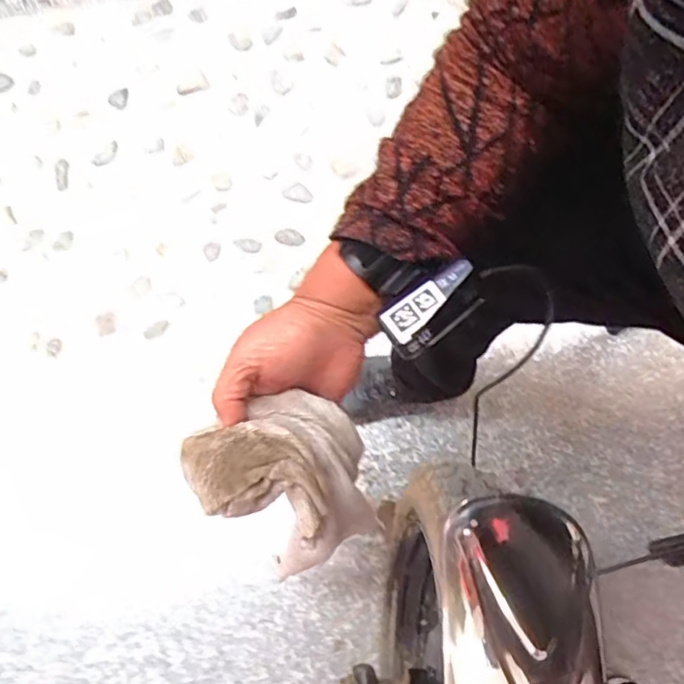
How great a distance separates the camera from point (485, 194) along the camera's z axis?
0.352 m

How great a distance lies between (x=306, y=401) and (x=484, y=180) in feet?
0.597

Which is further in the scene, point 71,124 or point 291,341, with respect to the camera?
point 71,124

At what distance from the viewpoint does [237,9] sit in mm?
1062

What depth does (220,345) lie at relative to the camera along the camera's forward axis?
3.169 feet

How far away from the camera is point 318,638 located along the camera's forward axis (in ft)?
2.499

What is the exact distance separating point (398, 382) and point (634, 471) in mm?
393

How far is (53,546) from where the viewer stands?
2.721 feet

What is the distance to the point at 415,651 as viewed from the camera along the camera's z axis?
677 mm

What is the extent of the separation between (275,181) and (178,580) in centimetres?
67.5

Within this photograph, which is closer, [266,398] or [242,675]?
[266,398]

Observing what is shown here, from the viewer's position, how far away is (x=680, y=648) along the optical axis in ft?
2.418

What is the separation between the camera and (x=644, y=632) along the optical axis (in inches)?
29.67

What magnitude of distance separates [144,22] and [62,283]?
53.1 centimetres

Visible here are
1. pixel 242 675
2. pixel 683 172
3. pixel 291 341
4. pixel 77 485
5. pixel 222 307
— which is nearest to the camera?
pixel 683 172

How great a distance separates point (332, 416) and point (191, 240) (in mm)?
694

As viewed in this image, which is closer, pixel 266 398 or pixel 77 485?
pixel 266 398

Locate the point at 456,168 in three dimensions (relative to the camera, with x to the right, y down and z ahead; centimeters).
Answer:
(7.0, -10.5, 34.1)

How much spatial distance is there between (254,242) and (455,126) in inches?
27.00

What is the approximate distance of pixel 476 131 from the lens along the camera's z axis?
1.104ft

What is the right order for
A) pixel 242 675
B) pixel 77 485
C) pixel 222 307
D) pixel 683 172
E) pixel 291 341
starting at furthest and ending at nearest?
pixel 222 307, pixel 77 485, pixel 242 675, pixel 291 341, pixel 683 172

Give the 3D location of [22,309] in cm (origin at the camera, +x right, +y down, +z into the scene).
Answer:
(-54.1, -5.3, 95.8)

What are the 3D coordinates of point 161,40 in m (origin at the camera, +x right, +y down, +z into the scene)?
(-0.333, -0.556, 1.061)
